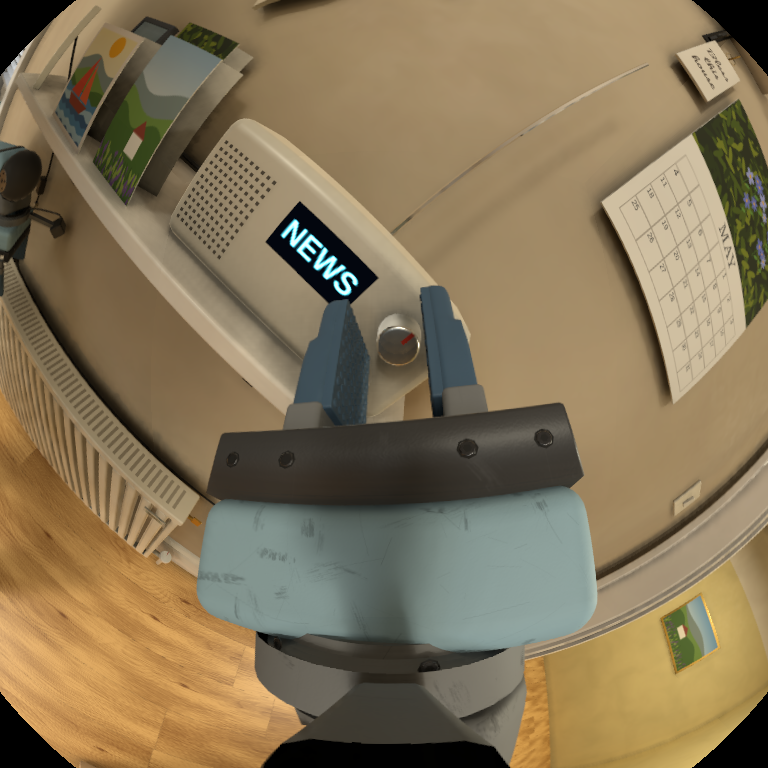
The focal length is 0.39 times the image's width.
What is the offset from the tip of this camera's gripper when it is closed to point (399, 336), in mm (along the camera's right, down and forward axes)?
(4, 3, 13)

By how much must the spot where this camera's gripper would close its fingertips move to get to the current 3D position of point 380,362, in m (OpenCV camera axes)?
(-0.006, 0.013, 0.043)

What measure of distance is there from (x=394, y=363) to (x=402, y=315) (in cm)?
2.6

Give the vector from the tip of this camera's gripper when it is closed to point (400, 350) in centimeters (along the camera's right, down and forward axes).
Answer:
(0.4, 0.9, 1.6)

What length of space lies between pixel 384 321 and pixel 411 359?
2.5cm

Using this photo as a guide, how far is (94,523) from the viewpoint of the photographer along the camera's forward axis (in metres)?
0.579

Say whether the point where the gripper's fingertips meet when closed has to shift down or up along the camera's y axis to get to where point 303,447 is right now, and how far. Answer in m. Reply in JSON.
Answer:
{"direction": "down", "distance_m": 0.041}

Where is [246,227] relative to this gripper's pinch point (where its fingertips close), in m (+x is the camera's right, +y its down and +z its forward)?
(-0.080, -0.062, 0.009)

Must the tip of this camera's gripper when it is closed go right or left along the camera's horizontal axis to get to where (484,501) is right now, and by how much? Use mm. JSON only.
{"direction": "right", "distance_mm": 17}

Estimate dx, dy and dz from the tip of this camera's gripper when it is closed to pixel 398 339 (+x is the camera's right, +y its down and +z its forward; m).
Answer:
(0.003, 0.004, 0.013)

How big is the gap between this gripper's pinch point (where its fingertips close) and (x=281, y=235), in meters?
0.080

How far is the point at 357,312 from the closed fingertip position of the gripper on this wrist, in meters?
0.037

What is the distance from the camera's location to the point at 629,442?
32.8cm

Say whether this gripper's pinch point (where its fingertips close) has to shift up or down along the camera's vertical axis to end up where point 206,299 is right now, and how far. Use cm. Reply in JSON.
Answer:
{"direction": "up", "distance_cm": 2.2}

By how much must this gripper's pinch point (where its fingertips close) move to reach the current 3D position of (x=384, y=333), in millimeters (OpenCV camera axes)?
(-3, 1, 13)

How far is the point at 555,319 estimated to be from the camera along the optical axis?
26.3 cm

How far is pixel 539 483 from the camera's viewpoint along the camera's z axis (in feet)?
0.174

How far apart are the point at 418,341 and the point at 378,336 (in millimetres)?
20

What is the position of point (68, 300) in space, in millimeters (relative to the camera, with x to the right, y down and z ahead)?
(-569, -150, 300)

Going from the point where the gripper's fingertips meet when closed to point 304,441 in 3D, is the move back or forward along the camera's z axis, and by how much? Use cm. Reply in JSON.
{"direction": "back", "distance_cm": 5.7}
